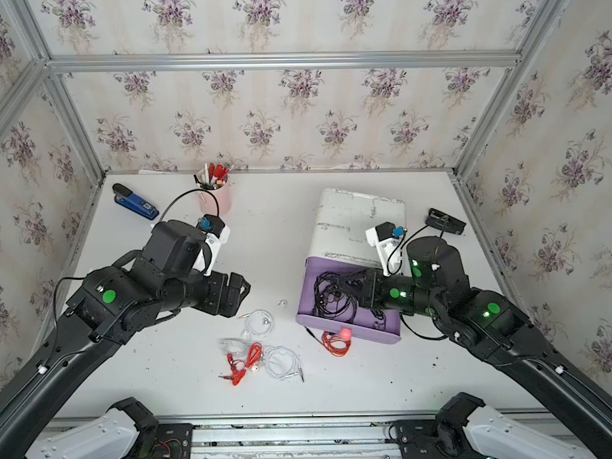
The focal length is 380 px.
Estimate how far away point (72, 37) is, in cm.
92.8
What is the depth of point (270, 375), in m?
0.83
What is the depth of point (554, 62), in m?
0.89
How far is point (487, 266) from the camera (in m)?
1.02
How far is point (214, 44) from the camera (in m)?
0.96
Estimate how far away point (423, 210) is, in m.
1.14
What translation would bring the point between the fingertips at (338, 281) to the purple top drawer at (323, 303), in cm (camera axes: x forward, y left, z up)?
5.3, 2.2, -5.4
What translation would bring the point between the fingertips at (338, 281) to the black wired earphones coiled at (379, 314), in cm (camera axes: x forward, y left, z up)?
5.0, -9.0, -7.7
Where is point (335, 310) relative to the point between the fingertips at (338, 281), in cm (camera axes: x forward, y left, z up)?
-0.1, 0.7, -5.5
